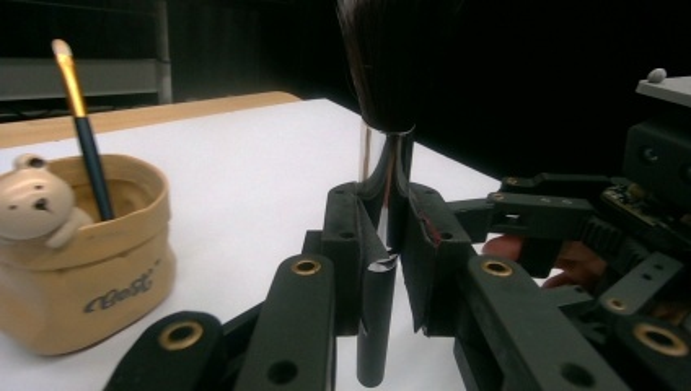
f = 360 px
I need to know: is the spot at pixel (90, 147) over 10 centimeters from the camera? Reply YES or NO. YES
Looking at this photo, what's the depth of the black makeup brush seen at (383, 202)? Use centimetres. 8.8
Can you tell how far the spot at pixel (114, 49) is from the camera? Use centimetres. 146.1
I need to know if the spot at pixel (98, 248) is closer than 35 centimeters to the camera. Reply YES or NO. YES
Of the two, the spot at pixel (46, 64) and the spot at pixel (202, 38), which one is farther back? spot at pixel (202, 38)
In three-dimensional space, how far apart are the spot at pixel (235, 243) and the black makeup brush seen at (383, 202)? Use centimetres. 21.4
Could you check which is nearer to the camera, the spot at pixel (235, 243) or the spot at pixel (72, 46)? spot at pixel (235, 243)
